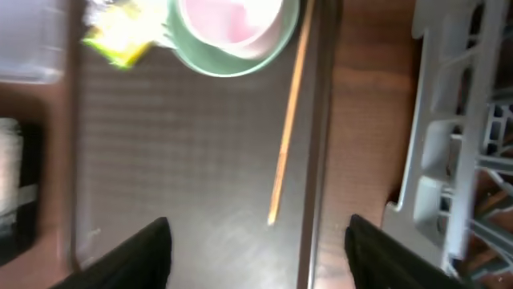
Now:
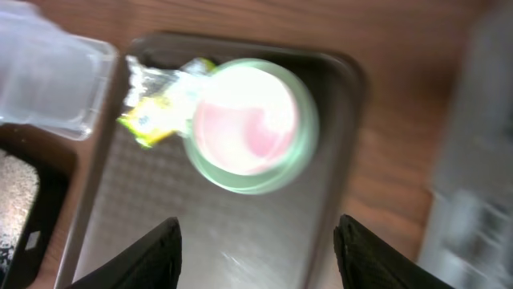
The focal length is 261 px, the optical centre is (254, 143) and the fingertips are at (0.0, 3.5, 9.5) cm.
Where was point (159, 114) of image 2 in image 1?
[130, 24]
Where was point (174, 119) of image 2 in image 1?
[148, 27]
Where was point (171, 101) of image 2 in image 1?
[139, 5]
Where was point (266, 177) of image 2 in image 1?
[259, 61]
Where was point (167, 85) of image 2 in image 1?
out of view
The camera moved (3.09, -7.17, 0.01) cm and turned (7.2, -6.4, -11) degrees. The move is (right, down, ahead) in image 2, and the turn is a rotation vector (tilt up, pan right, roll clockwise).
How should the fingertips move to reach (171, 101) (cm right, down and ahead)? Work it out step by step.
In image 1: (139, 5)
Lens distortion: small
With the camera's turn undone = (139, 5) rotated by (-7.2, 6.4, 11) degrees = (200, 34)
Disparity in y = 34 − 101 = -67 px
Pixels from centre = 34 − 143 = -109 px
Depth = (focal length × move down − pixels from centre × move ahead) ÷ disparity = (261 × (-7.17) − (-109) × 0.01) ÷ (-67) = (-1871.37 − (-1.09)) ÷ (-67) = -1870.28 ÷ (-67) = 27.9 cm
Right of the camera = (x − centre x) × depth ÷ focal length = (171 − 254) × 27.9 ÷ 261 = -8.9 cm
Down from the camera = (y − centre y) × depth ÷ focal length = (101 − 143) × 27.9 ÷ 261 = -4.5 cm
Offset = (right, down, depth) − fingertips = (-8.9, -4.5, 27.9) − (0.0, 3.5, 9.5) = (-8.9, -8.0, 18.4) cm
Would the fingertips close on that exact spot? no
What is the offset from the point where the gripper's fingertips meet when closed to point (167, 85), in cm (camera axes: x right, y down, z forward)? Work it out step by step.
In image 1: out of view, so can't triangulate
Estimated depth ≈ 27.7 cm
Right of the camera = (x − centre x) × depth ÷ focal length = (167 − 254) × 27.7 ÷ 261 = -9.2 cm
Down from the camera = (y − centre y) × depth ÷ focal length = (85 − 143) × 27.7 ÷ 261 = -6.2 cm
Offset = (right, down, depth) − fingertips = (-9.2, -6.2, 27.7) − (0.0, 3.5, 9.5) = (-9.2, -9.7, 18.2) cm
Would the fingertips close on that exact spot? no
